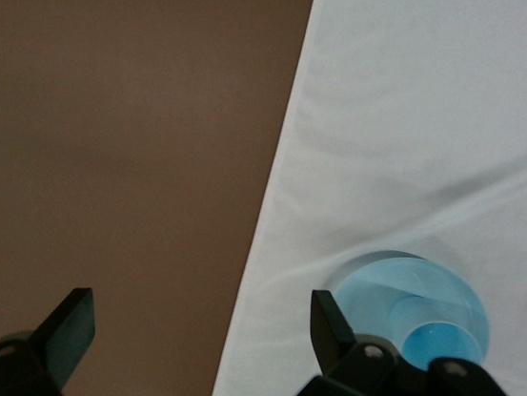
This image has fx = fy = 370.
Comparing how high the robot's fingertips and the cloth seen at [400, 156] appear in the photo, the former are lower.
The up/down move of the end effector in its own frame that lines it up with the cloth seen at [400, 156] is 5 cm up.
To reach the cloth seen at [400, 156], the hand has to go right.
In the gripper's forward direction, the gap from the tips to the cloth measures 28 cm.
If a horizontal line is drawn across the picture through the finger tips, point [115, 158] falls above it.
